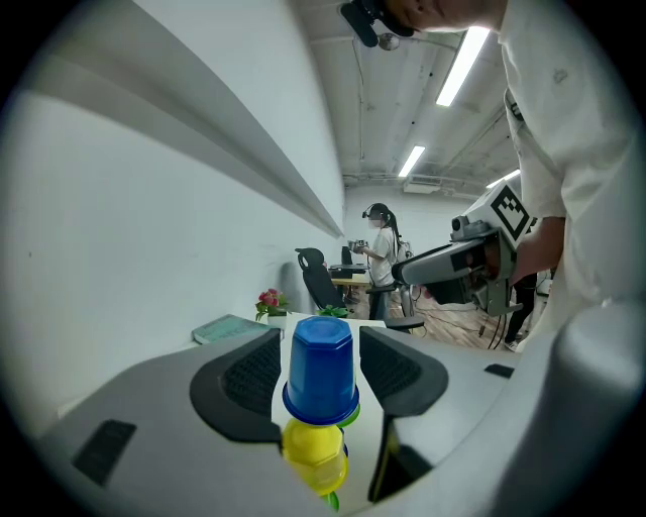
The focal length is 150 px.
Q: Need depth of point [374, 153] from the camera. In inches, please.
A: 112.6 inches.
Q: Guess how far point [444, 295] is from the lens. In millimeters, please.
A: 180 millimeters.
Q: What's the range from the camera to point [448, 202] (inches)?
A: 143.7 inches.
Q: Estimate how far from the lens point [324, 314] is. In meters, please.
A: 0.504 meters.
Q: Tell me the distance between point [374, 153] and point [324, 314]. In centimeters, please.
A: 357.4 centimeters.
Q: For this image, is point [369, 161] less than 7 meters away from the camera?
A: Yes.
